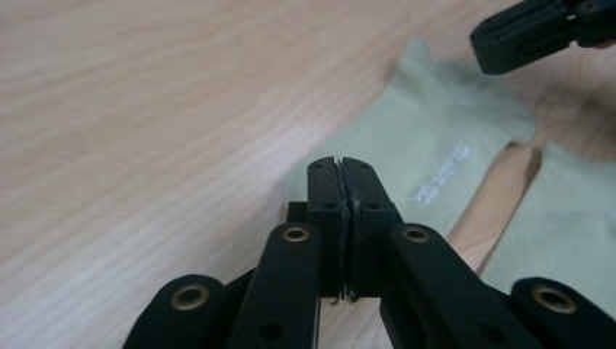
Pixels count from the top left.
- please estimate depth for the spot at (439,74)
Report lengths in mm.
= 218
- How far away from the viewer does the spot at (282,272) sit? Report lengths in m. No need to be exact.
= 0.06
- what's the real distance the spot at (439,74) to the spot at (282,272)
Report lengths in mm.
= 203
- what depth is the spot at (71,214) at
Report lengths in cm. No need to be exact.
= 13
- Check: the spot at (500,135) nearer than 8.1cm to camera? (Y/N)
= N
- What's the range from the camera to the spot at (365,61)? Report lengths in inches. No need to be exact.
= 8
